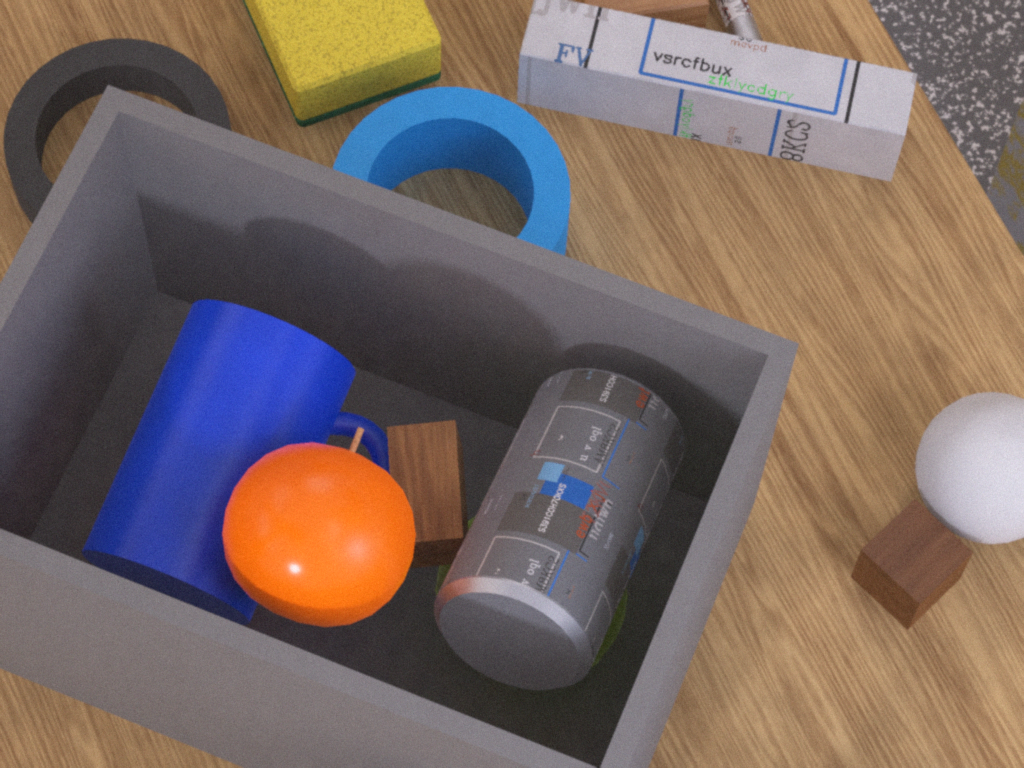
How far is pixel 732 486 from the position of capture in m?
1.060

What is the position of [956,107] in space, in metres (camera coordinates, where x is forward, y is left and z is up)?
(2.314, -0.373, 0.232)

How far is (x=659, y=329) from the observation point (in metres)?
1.101

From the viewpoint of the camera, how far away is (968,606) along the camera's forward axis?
1.223m

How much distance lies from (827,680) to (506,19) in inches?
14.29

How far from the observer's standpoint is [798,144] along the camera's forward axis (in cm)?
129.6

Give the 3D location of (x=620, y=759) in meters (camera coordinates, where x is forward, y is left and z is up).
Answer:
(1.015, -0.040, -0.138)

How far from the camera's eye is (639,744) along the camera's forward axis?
40.75 inches

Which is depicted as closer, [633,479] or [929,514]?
[633,479]

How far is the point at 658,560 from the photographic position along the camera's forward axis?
1.225m

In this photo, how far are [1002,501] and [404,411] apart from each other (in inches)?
10.65

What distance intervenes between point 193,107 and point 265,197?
167 mm

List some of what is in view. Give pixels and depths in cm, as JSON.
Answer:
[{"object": "mug", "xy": [209, 443], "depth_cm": 109.2}, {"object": "cube", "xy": [911, 564], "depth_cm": 119.3}]

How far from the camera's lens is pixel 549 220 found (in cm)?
124.2

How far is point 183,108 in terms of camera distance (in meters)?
1.310

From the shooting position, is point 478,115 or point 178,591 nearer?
point 178,591

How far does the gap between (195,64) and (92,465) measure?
201 mm

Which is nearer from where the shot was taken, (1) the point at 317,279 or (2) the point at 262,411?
(2) the point at 262,411
